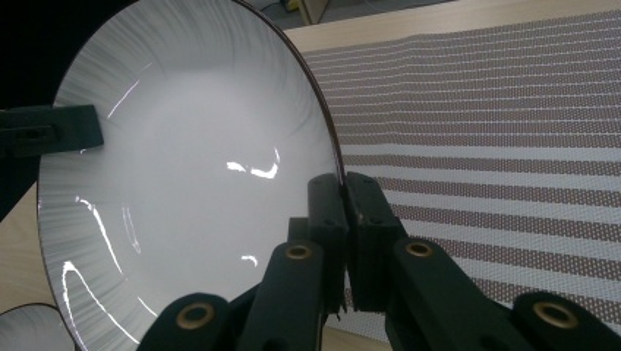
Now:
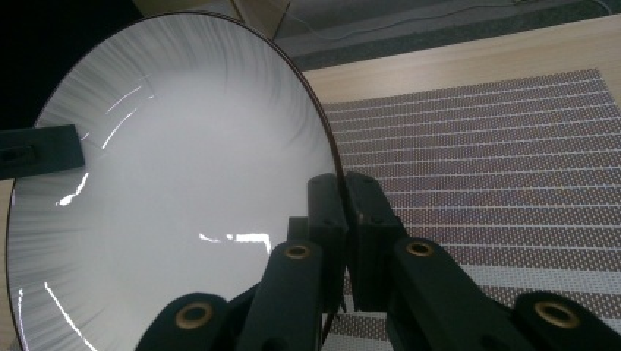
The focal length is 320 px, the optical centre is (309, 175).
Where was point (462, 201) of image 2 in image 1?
[563, 104]
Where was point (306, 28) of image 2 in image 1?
[359, 0]
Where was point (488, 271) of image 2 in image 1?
[589, 152]
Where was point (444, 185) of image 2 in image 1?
[546, 93]
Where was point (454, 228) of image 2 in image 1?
[557, 123]
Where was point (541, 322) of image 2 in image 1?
on the gripper
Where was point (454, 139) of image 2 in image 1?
[555, 59]
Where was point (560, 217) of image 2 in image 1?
out of view
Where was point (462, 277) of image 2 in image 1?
on the gripper
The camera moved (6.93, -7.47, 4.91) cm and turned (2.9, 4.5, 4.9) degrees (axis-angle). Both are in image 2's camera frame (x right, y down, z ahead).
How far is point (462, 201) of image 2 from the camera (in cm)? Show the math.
Same point in image 1: (563, 104)
Lens distortion: small
Without the rotation = (563, 104) rotated by (-2.9, -4.5, -4.9) degrees = (516, 105)
Disparity in y = 105 - 201 = -96 px
Pixels from centre = 105 - 175 = -70 px
Depth = (focal length × move down - pixels from centre × move ahead) / disparity = (320 × (-7.47) - (-70) × 4.91) / (-96) = (-2390.4 - (-343.7)) / (-96) = -2046.7 / (-96) = 21.3 cm
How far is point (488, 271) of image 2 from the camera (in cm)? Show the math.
Same point in image 1: (589, 152)
Lens distortion: small
Without the rotation = (589, 152) rotated by (-2.9, -4.5, -4.9) degrees = (544, 148)
Disparity in y = 148 - 271 = -123 px
Pixels from centre = 148 - 175 = -27 px
Depth = (focal length × move down - pixels from centre × move ahead) / disparity = (320 × (-7.47) - (-27) × 4.91) / (-123) = (-2390.4 - (-132.57)) / (-123) = -2257.83 / (-123) = 18.4 cm
